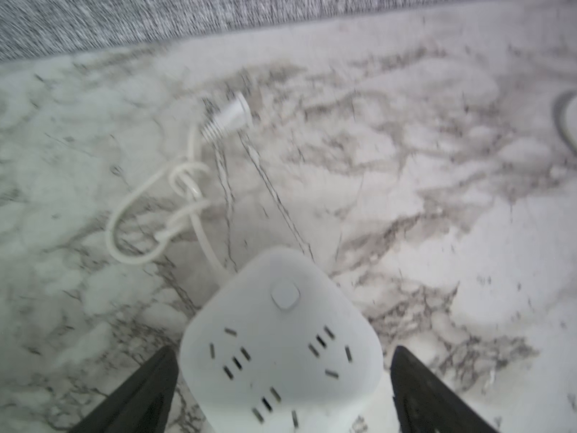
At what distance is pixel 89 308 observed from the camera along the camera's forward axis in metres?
0.173

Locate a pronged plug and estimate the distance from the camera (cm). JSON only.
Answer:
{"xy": [230, 112], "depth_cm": 20.0}

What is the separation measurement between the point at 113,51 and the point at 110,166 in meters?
0.139

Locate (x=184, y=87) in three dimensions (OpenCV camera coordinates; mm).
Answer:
(-105, -122, 243)

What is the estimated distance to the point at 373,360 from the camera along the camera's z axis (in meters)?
0.135

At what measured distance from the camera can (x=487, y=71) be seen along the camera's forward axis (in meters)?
0.244

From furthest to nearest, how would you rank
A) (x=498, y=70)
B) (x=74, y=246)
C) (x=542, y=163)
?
(x=498, y=70) > (x=542, y=163) > (x=74, y=246)

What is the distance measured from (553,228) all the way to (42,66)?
0.498 m

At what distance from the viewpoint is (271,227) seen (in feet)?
0.631

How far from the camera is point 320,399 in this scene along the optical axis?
0.128 metres

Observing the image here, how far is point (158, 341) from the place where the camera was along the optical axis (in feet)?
0.542

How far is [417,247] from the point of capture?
186 millimetres

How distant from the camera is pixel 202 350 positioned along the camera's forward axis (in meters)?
0.136

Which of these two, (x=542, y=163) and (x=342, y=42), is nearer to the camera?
(x=542, y=163)

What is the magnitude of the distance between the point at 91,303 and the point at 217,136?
157 mm

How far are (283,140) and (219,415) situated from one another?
19.1 cm

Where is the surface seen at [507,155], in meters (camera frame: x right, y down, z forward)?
(0.186, -0.049, 0.212)

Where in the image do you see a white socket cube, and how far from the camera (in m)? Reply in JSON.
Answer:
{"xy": [280, 337], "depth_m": 0.138}

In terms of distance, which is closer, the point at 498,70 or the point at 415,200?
the point at 415,200
